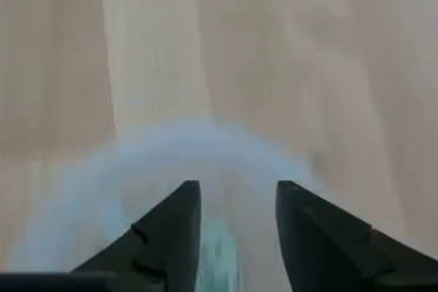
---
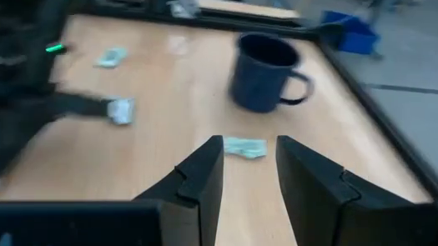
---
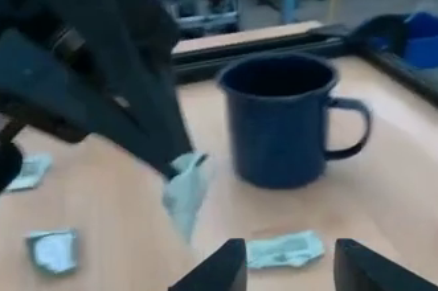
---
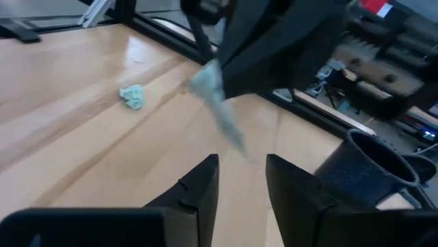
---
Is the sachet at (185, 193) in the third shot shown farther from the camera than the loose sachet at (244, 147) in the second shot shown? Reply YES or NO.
NO
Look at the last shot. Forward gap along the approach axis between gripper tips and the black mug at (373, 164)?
136 millimeters
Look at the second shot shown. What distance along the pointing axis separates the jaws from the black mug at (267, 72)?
255 millimeters
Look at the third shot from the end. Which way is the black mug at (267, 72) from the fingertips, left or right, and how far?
right 49 millimeters
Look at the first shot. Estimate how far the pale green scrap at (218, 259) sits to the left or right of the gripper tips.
left 2 millimeters
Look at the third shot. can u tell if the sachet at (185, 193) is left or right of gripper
left
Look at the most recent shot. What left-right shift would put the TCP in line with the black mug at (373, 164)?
right 175 millimeters
